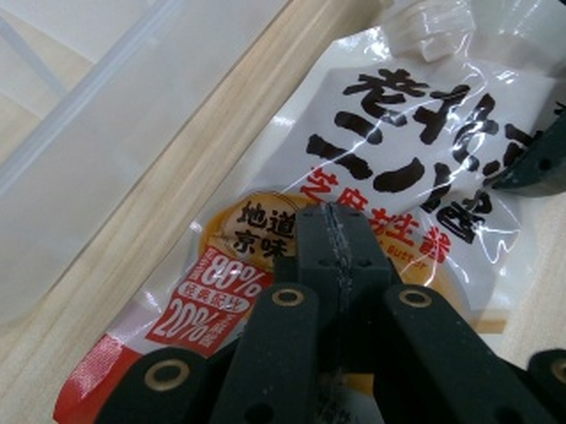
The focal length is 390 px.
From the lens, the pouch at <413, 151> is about 9.8 centimeters away.
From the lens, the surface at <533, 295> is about 11.0 centimeters away.
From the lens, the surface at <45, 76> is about 13.2 centimeters away.
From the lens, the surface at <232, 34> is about 11.7 centimeters away.
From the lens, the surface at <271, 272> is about 9.0 centimeters away.
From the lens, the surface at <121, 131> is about 9.1 centimeters away.
